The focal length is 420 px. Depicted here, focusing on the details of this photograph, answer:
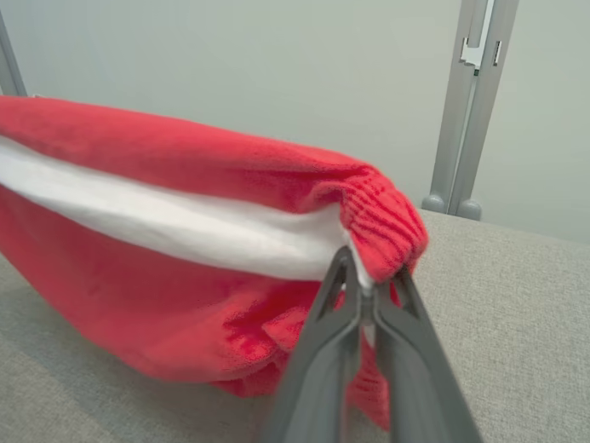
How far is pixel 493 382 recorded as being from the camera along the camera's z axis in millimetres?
244

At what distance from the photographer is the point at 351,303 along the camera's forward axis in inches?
3.26

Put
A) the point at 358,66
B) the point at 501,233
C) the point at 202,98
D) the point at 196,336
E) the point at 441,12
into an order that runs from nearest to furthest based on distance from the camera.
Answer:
the point at 196,336
the point at 501,233
the point at 441,12
the point at 358,66
the point at 202,98

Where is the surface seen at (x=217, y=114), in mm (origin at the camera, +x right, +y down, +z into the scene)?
(-147, -206, 838)

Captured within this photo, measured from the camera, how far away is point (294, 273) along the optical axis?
4.59 inches

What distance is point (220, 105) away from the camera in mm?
827

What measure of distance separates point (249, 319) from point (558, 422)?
202 mm

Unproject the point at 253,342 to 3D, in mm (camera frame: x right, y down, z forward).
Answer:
(-13, 39, 139)

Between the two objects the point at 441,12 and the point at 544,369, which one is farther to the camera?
the point at 441,12

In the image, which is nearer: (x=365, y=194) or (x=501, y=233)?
(x=365, y=194)

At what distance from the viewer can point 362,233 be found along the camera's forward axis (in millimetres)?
92

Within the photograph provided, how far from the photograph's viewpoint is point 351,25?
25.38 inches

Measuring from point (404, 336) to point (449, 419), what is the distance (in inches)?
0.70

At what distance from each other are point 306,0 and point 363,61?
0.127 meters

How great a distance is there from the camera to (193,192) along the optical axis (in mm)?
133

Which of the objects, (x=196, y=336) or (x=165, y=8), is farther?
(x=165, y=8)

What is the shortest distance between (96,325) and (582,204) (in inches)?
27.30

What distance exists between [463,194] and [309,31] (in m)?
0.376

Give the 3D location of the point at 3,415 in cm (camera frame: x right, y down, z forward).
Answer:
(-15.9, 10.6, 24.6)

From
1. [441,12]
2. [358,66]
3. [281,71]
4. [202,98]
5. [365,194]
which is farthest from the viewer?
[202,98]

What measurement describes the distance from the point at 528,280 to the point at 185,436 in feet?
0.912

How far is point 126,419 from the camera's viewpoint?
239 mm

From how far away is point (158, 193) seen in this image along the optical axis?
0.459ft
